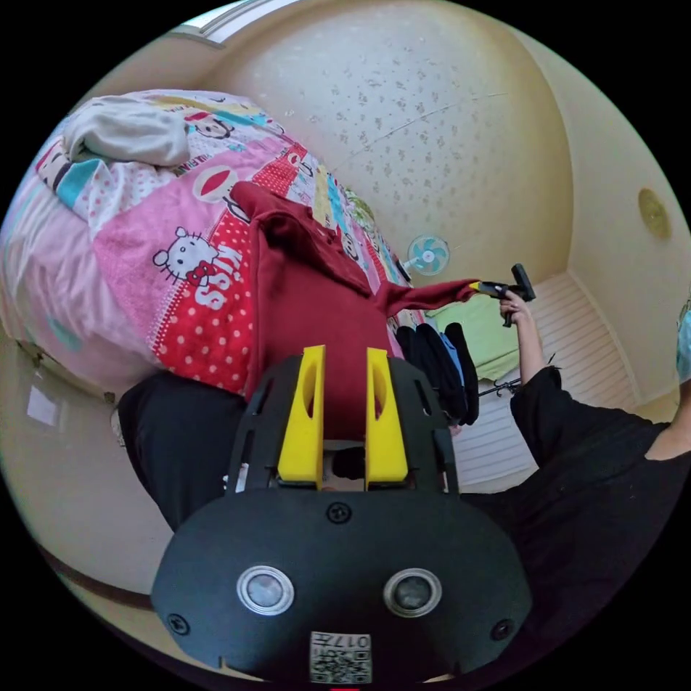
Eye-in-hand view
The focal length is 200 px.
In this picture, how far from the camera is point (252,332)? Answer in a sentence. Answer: Along the camera's viewing axis, point (252,332) is 0.21 meters out.
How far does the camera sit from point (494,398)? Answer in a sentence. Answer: The camera is separated from point (494,398) by 2.02 meters.
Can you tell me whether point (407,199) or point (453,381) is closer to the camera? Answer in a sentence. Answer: Between point (407,199) and point (453,381), the lens is nearest to point (453,381).
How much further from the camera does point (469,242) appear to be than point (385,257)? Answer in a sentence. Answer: Relative to the camera, point (469,242) is deeper than point (385,257) by 0.31 meters.
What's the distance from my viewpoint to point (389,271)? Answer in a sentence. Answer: Point (389,271) appears at a camera distance of 1.18 meters.
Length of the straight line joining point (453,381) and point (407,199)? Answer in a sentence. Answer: The real-world distance between point (453,381) and point (407,199) is approximately 1.48 meters.
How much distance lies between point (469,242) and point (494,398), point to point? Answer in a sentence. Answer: Measured in 3D, the distance from point (469,242) to point (494,398) is 1.78 meters.
